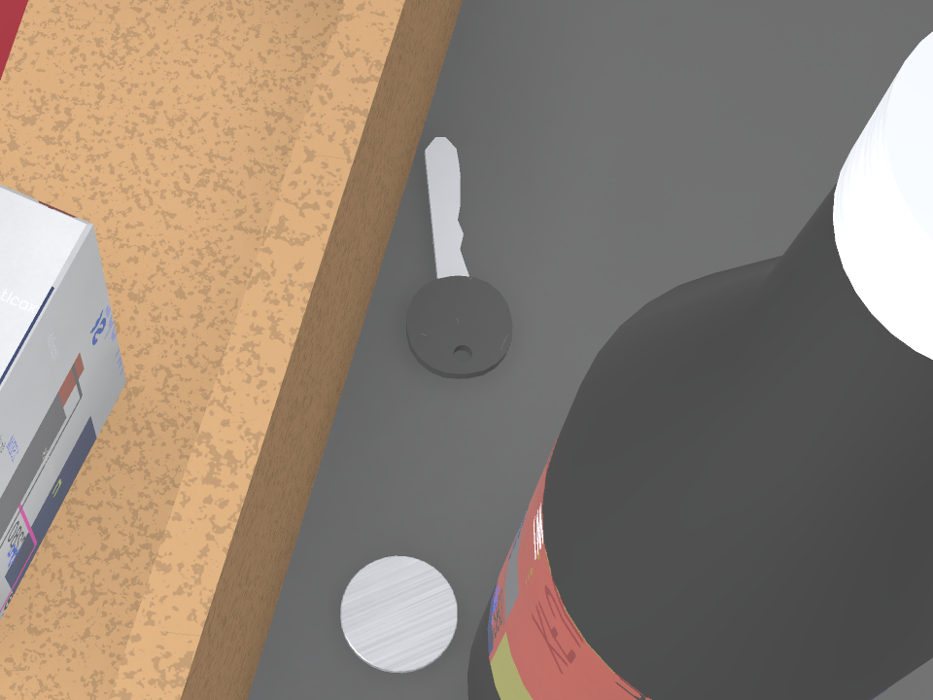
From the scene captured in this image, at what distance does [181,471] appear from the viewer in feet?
1.265

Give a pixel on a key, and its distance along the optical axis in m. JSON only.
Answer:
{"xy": [454, 295], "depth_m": 0.405}

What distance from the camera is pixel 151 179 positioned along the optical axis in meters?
0.409

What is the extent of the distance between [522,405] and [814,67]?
109 millimetres

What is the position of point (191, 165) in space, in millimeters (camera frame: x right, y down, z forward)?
(-59, -40, 411)

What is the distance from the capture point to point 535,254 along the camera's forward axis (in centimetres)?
41.4

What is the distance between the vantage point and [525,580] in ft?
0.952

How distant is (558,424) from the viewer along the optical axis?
1.312 feet

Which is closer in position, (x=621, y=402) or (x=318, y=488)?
(x=621, y=402)

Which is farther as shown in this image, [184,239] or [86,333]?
[184,239]

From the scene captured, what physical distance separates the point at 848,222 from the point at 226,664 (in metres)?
0.163

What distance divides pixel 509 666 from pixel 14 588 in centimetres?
10.8

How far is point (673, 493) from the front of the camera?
0.228 m

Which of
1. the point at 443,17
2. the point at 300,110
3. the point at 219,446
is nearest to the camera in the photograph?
the point at 219,446

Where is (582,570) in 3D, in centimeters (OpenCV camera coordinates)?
(1.5, 2.9, 25.1)

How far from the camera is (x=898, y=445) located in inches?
7.72

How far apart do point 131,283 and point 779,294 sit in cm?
22.4

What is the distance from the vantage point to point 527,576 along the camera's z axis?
28.8cm
